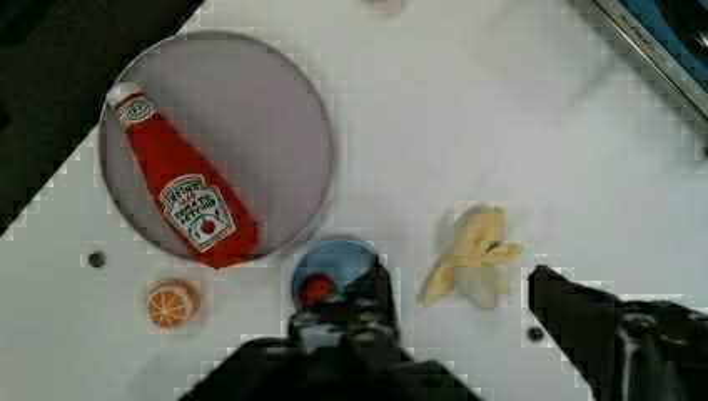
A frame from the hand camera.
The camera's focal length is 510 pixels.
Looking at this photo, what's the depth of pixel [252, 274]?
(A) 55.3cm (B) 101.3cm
(A)
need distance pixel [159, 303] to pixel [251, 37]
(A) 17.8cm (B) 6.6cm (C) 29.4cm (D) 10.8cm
(C)
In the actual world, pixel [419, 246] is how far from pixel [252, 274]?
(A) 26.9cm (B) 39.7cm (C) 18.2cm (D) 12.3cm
(C)
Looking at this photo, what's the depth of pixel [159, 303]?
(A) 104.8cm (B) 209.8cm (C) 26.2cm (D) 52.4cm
(D)
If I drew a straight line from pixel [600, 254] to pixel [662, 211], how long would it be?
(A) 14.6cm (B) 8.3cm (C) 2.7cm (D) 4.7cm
(B)
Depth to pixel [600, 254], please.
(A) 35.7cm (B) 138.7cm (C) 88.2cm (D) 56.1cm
(D)
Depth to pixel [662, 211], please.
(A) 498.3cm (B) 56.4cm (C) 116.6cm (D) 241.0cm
(B)
